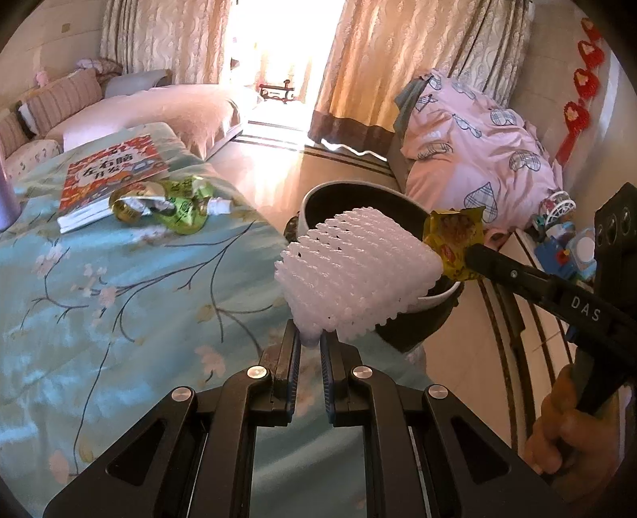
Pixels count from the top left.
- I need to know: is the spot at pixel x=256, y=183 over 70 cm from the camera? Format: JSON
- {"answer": true}
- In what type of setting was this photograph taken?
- A home interior
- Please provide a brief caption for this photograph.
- Two grippers handling items indoors
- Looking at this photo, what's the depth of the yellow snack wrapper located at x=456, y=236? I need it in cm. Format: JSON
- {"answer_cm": 14.1}
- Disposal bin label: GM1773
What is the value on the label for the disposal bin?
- GM1773
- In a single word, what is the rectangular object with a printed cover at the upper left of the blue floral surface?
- Book
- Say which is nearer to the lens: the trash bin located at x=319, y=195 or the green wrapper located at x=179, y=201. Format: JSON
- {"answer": "green wrapper"}
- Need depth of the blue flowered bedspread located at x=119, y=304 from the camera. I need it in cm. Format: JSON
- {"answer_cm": 16.0}
